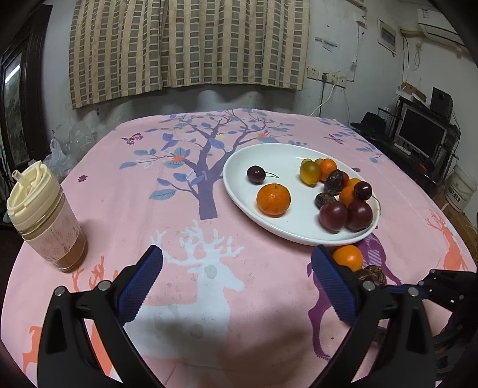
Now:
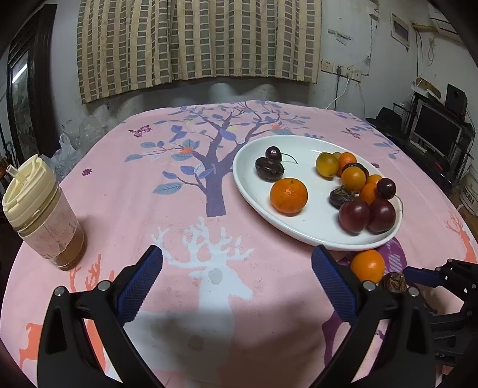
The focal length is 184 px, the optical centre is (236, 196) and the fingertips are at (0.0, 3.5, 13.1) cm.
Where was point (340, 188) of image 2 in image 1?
[324, 192]
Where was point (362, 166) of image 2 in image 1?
[341, 172]
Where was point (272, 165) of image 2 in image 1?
[258, 172]
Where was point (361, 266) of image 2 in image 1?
[341, 259]
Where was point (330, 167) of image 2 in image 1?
[312, 174]
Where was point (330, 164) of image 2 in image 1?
[312, 171]
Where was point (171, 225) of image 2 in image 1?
[168, 228]
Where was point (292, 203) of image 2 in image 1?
[276, 206]
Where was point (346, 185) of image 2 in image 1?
[329, 189]
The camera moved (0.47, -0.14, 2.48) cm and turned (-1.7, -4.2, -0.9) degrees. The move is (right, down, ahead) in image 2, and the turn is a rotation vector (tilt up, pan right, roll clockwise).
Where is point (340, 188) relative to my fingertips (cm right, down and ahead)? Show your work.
In image 1: (324, 192)
Lens distortion: too large to triangulate
Depth by eye ~ 21.9 cm
Right of the camera ~ 14.0 cm
Down from the camera ~ -1.1 cm
Offset = (right, down, depth) - fingertips = (14.0, -1.1, 21.9) - (0.0, 3.5, 13.1) = (14.0, -4.6, 8.8) cm
Is that point where the fingertips would close? no
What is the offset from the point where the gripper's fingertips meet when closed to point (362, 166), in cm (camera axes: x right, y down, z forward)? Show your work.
In image 1: (341, 172)
Lens distortion: too large to triangulate
Depth by eye ~ 22.7 cm
Right of the camera ~ 18.9 cm
Down from the camera ~ -4.4 cm
Offset = (right, down, depth) - fingertips = (18.9, -4.4, 22.7) - (0.0, 3.5, 13.1) = (18.9, -7.9, 9.6) cm
Is that point where the fingertips would close? no
